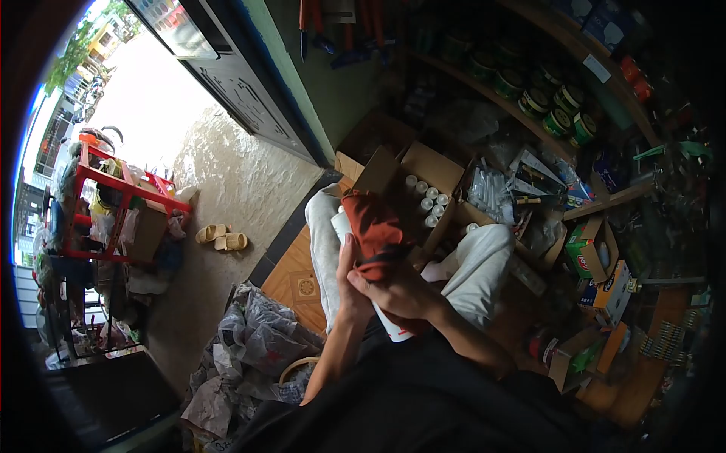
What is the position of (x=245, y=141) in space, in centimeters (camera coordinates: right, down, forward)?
(-78.0, -57.3, 125.2)

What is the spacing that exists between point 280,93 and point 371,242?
1.926 feet

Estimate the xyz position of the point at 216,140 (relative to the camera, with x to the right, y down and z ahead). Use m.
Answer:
(-1.044, -0.627, 1.264)

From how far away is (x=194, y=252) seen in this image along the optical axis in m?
1.151

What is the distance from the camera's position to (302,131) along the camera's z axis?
827 mm

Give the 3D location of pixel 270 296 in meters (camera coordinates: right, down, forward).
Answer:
(-0.493, 0.330, 1.073)

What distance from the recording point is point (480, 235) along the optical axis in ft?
2.255

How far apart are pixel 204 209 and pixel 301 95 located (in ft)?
3.647

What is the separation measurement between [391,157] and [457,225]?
0.399 metres

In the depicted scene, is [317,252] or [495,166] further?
[495,166]

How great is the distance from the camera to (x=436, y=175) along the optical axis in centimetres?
86.2

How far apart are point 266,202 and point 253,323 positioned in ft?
2.143

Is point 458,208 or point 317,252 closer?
point 317,252

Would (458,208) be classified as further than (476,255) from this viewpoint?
Yes

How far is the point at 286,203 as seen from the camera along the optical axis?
3.893 feet

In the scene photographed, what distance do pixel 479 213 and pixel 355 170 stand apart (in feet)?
1.786

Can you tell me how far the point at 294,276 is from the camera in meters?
1.092

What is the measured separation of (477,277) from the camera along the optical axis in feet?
1.896

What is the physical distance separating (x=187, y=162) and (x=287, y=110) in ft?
3.889

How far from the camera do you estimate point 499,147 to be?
84.5cm

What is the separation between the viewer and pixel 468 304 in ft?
1.748
